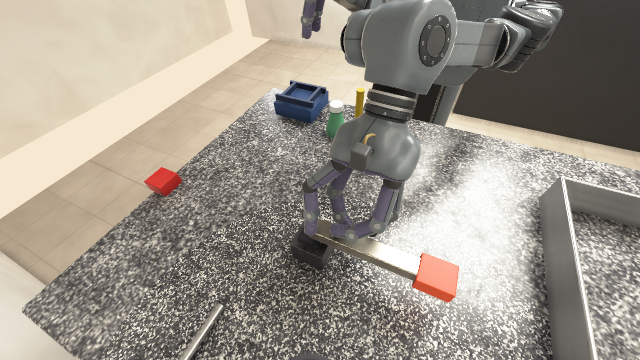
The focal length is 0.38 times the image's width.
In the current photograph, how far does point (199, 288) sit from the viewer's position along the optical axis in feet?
1.426

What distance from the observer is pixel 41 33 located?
6.835 ft

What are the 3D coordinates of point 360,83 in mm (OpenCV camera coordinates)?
(424, -1009, 2693)

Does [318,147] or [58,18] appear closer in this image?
[318,147]

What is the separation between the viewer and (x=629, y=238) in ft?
1.533

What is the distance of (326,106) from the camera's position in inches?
30.92

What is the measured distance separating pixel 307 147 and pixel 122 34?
10.072 ft

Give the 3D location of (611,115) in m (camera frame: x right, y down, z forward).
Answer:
(2.037, -0.451, 1.799)

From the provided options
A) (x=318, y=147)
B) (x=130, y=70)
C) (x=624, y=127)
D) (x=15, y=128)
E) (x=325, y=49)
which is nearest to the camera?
(x=318, y=147)

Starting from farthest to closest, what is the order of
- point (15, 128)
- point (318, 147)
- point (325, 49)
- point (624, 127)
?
point (325, 49)
point (15, 128)
point (624, 127)
point (318, 147)

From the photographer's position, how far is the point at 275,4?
321.5 cm

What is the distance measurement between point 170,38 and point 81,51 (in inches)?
37.25

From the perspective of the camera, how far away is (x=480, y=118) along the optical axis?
7.229ft

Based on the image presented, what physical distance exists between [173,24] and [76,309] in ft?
11.657

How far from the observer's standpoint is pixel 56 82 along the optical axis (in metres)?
2.254

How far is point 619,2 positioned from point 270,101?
81.49 inches

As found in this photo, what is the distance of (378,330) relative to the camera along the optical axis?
384 mm

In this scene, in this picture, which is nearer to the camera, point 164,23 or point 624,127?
point 624,127

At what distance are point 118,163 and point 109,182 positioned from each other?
201 millimetres

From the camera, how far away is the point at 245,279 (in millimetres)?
442

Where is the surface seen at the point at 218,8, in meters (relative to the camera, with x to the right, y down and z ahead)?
(-1.379, -2.330, 3.499)

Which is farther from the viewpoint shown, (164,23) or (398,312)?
(164,23)

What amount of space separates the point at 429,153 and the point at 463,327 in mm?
383
